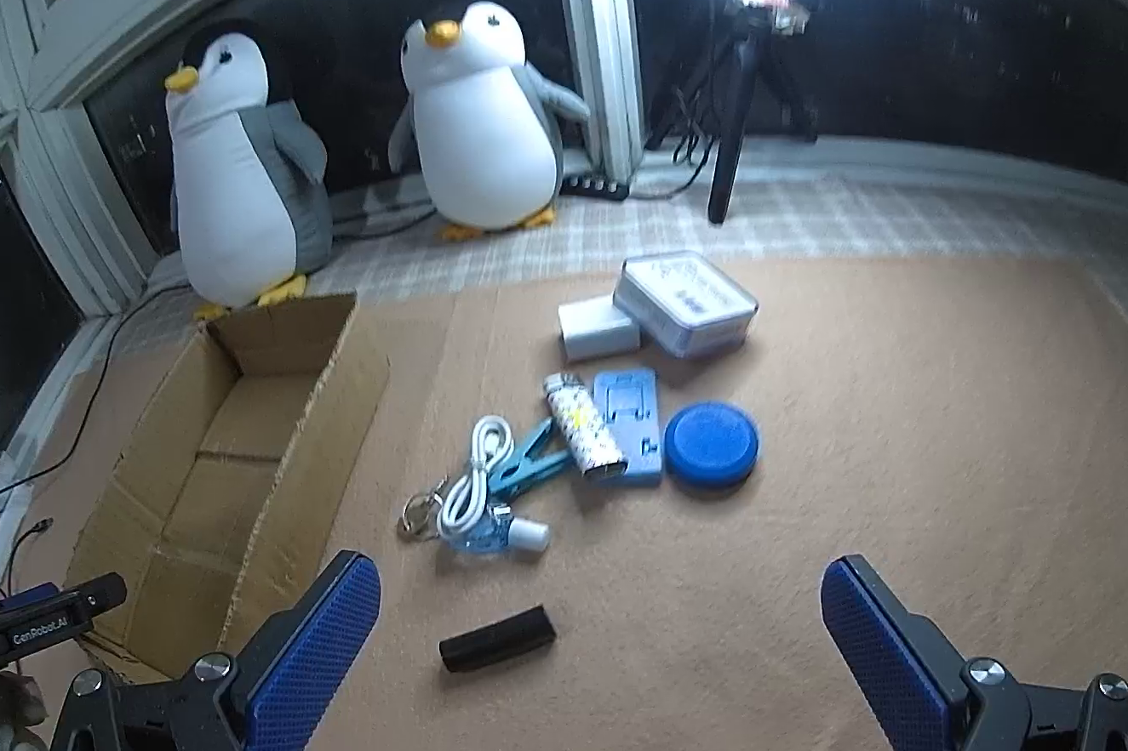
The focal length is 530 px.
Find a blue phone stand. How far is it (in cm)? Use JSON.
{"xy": [628, 425], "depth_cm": 28.7}
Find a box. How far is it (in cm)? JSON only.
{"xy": [230, 459], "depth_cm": 30.6}
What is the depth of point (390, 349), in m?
0.36
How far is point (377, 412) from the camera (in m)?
0.32
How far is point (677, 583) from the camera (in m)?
0.23
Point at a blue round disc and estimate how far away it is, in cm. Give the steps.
Location: (712, 448)
Endpoints: (662, 446), (758, 446)
Size in the image = 758 − 662 = 96 px
True size ≈ 5.0 cm
Depth = focal length × true size ÷ size in the image = 530 × 5.0 ÷ 96 = 27.6 cm
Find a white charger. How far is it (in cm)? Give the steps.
Location: (597, 328)
Endpoints: (560, 336), (632, 319)
Size in the image = √((632 − 560)² + (336 − 319)²) = 74 px
True size ≈ 4.5 cm
Depth = focal length × true size ÷ size in the image = 530 × 4.5 ÷ 74 = 32.2 cm
